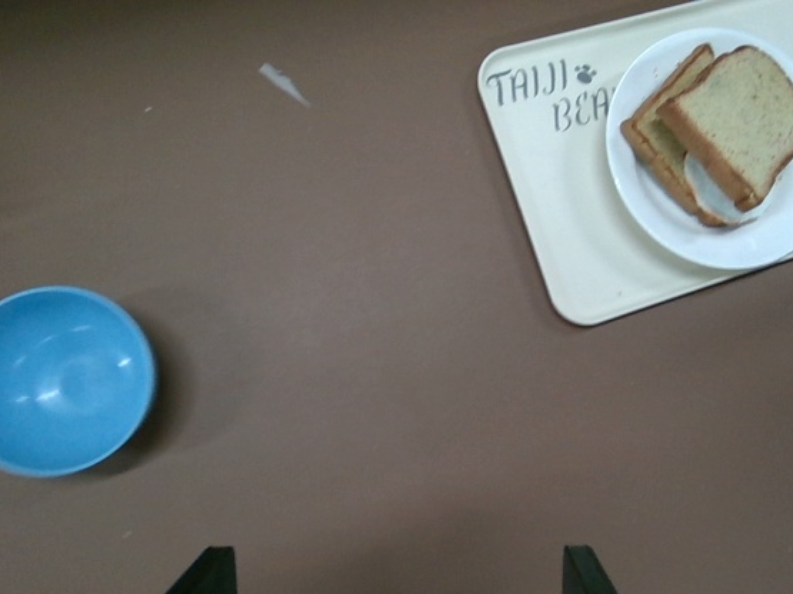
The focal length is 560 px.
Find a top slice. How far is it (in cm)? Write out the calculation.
Pixel: (740, 117)
Opposite edges: (703, 73), (783, 166)
Span in pixels = √((783 - 703)² + (166 - 73)²) = 123 px
Actual span ≈ 10.5 cm
Distance from the camera = focal length × actual span / span in pixels = 560 × 10.5 / 123 = 47.8 cm
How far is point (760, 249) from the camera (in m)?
0.50
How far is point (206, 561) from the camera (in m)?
0.14
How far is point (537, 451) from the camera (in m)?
0.48
